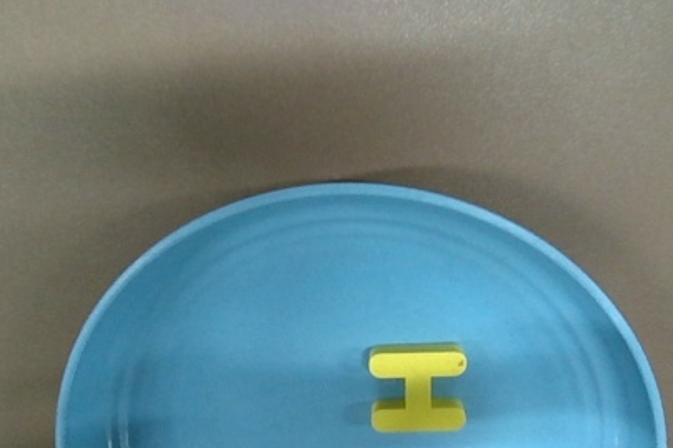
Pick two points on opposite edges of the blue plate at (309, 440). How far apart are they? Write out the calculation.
Physical span ~ 19.3 cm
Edges: (57, 440), (663, 440)
Apparent span = 663 - 57 = 606 px
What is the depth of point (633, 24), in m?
0.183
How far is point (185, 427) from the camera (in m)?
0.228
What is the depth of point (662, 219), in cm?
20.2
